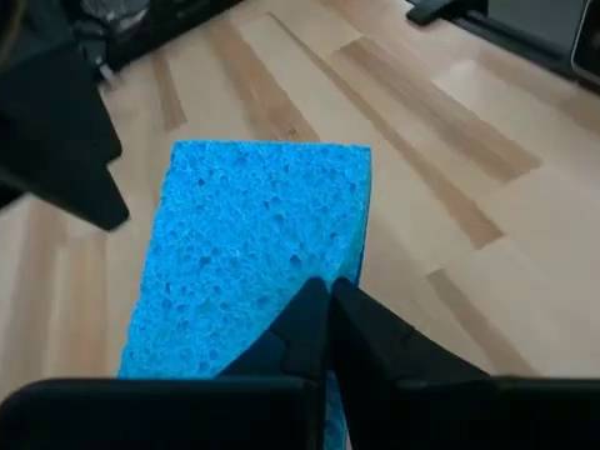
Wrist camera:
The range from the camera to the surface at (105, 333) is 24.8 cm.
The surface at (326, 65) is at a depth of 35.6 cm.
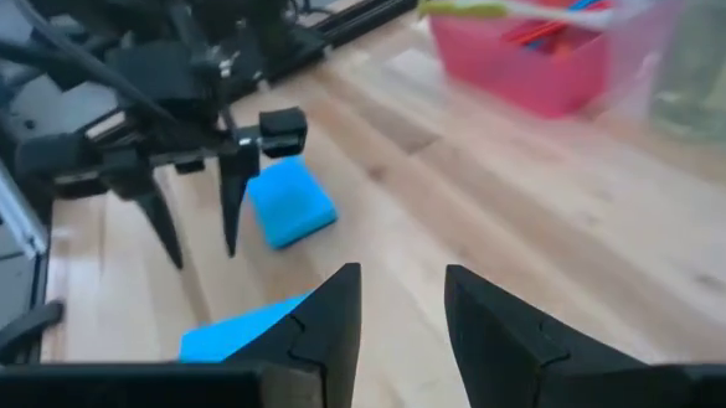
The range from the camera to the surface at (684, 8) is 26.0 cm.
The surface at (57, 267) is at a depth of 43.2 cm.
